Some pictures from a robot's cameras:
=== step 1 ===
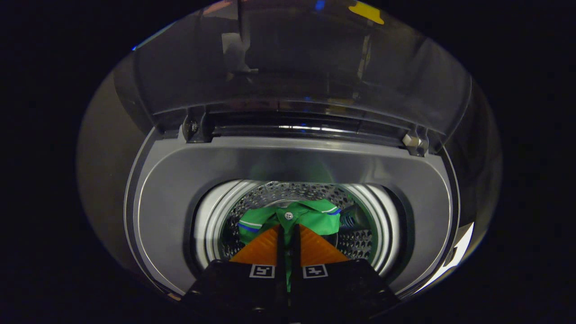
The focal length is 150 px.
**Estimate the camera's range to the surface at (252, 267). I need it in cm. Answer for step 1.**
7 cm.

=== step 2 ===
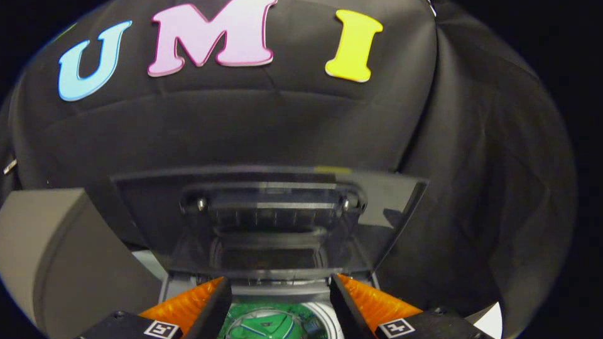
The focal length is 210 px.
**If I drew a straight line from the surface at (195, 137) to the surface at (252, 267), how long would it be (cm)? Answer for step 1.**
13 cm.

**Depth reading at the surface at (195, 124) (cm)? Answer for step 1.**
12 cm.

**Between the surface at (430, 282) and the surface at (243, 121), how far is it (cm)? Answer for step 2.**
98 cm.

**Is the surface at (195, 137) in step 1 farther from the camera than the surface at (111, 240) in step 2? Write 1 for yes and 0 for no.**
0

